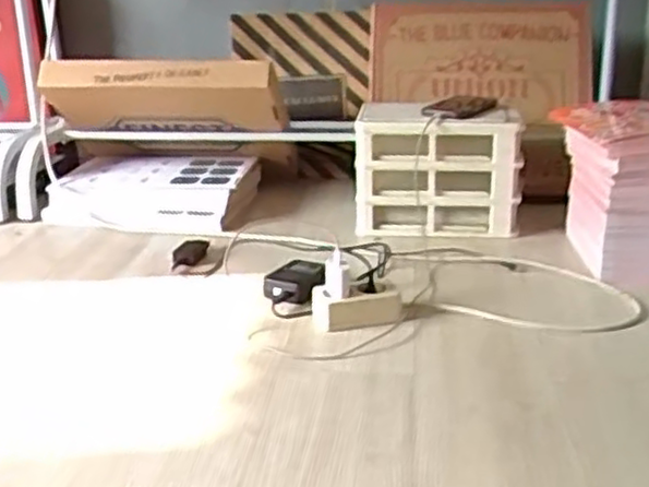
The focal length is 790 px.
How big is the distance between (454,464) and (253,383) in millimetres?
259

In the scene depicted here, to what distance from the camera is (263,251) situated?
1.352m

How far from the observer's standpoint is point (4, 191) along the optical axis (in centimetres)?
154.6

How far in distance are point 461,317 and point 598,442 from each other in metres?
0.297

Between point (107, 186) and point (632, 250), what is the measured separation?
3.028 ft

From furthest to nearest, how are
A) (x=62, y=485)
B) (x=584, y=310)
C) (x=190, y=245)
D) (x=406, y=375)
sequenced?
(x=190, y=245) → (x=584, y=310) → (x=406, y=375) → (x=62, y=485)

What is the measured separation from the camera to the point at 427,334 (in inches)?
40.01

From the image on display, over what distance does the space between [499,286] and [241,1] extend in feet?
3.489

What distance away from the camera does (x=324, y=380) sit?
930mm

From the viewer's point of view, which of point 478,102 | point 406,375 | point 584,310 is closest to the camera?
point 406,375

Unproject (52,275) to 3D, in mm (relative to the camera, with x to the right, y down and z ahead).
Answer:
(-422, 50, 1250)

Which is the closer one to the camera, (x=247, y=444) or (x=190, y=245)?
(x=247, y=444)

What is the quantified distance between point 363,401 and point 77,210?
32.47 inches

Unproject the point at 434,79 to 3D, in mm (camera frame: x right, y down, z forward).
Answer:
(214, -319, 1540)

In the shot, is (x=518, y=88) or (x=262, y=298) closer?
(x=262, y=298)

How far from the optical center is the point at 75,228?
1.464 m

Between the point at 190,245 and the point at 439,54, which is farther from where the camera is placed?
the point at 439,54

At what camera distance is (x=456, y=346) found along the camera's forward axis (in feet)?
3.235

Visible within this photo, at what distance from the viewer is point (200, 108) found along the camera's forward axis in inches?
58.20

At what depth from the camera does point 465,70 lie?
1535mm

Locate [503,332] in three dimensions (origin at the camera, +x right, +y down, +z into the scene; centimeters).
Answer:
(23.2, 11.5, 102.5)

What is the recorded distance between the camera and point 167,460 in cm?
78.2

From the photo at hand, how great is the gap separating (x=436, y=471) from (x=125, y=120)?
105.8 cm
